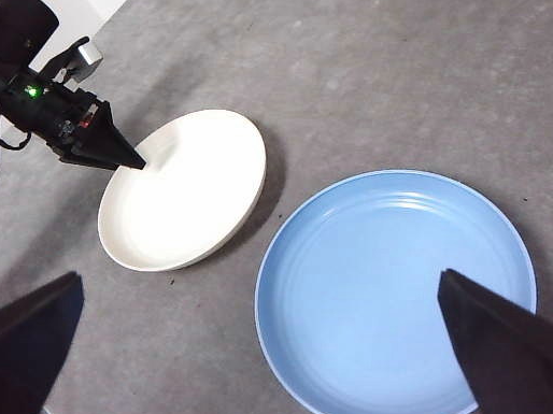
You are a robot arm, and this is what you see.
> The blue plate near (398, 295) - right of the hand or not?
yes
> The white plate near (182, 187) - right of the hand or not?
no
> How far above or below the gripper's pointing line is the blue plate near (398, 295) in the wrist camera image in meters? A rough figure will do. Answer in a sentence.
Aligning the fingers with the blue plate near (398, 295), as seen in the wrist camera, takes a vertical move of 0.15 m down.
> Tell me the distance from the viewpoint to the blue plate near (398, 295). Use meters. A rough figure will do. Answer in a sentence.
The blue plate near (398, 295) sits 0.36 m from the camera.
> By how much should the gripper move forward to bring its tips level with the white plate near (182, 187) in meters? A rough figure will do. Answer in a sentence.
The remaining forward travel before the fingers are even with the white plate near (182, 187) is 0.38 m.
